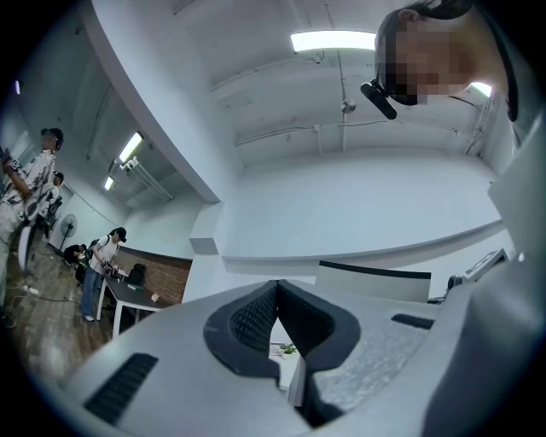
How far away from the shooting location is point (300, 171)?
1733mm

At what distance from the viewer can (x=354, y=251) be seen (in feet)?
3.19

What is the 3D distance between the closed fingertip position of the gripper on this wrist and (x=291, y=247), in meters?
1.09

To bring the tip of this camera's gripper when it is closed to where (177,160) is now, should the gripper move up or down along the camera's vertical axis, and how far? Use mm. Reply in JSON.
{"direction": "up", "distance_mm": 631}

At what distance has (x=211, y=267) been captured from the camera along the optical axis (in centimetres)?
124.1

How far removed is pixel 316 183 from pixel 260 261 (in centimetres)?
111.7

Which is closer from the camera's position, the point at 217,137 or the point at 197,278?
the point at 197,278

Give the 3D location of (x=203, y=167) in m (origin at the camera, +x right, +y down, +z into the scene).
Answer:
(-0.796, -0.559, 1.294)

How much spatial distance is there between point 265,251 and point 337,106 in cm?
215.4

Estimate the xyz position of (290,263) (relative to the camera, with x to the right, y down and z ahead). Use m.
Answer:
(0.160, 0.452, 1.216)

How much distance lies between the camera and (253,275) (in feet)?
4.12

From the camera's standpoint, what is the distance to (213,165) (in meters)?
1.46

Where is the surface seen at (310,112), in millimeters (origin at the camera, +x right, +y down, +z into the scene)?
(535, -1533, 1534)

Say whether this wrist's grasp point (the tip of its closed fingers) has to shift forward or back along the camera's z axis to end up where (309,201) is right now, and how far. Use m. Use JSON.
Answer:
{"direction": "forward", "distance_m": 1.283}

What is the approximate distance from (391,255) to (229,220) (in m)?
1.80

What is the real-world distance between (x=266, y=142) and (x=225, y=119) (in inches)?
30.08

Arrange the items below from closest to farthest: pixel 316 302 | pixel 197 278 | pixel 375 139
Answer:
pixel 316 302
pixel 197 278
pixel 375 139

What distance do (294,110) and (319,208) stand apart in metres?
1.50

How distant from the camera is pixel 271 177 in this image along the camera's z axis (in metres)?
1.82

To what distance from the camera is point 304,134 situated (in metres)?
1.66

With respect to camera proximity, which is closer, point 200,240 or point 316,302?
point 316,302

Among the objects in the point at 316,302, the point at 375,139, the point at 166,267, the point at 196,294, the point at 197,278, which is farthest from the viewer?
the point at 166,267

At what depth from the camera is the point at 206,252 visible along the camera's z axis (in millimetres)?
1350

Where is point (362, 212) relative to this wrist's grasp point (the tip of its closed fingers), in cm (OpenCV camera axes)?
(86.3, -9.6, 102.4)

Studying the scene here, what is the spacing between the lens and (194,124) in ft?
3.67

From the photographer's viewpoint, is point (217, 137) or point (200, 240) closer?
point (200, 240)

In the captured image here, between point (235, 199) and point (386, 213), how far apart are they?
5.988 feet
